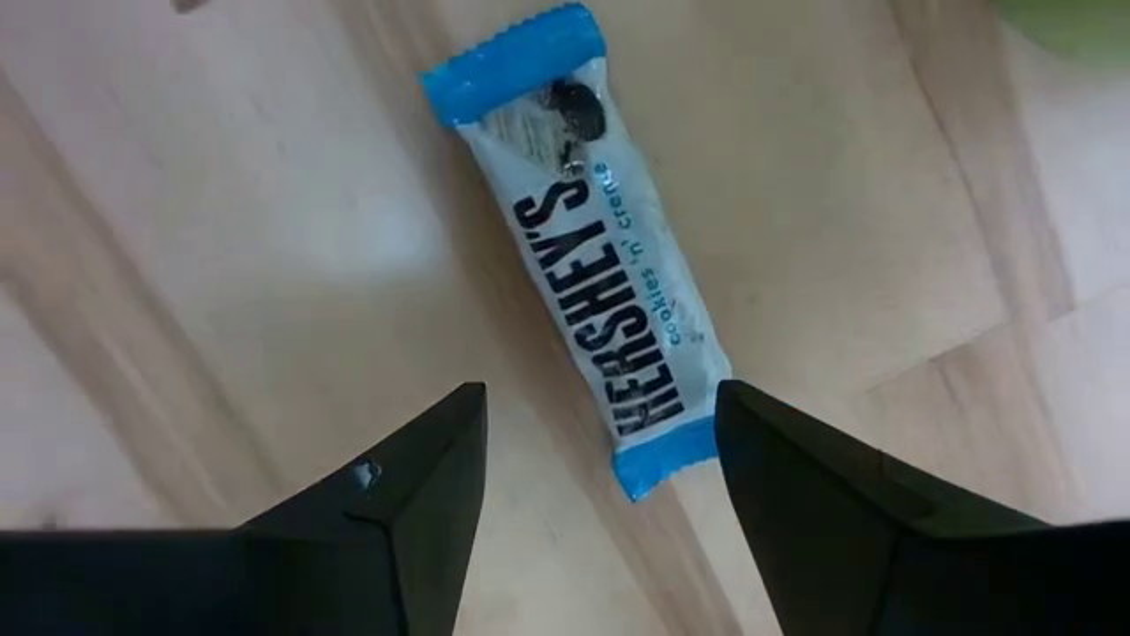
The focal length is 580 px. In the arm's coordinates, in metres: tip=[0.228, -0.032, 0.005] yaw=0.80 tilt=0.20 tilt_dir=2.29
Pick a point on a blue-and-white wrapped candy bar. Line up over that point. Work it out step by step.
Blue-and-white wrapped candy bar: at (592, 248)
Where the gripper would land: (612, 401)
Error right in the image ~ -0.005 m
Error up in the image ~ 0.031 m
Image right, in the arm's axes = (cos(yaw), sin(yaw)) = (cos(0.80), sin(0.80)) = (0.697, 0.717)
Image up, in the arm's axes = (-sin(yaw), cos(yaw)) = (-0.717, 0.697)
Move = error right * image right + error up * image up = -0.005 * (0.697, 0.717) + 0.031 * (-0.717, 0.697) = (-0.026, 0.018) m
Target = tip + move = (0.228, -0.032) + (-0.026, 0.018) = (0.202, -0.014) m
Length of the move = sqrt((-0.026)**2 + 0.018**2) = 0.032 m
Lined up before moving (within 0.02 m)? 0.032 >= 0.02, so no
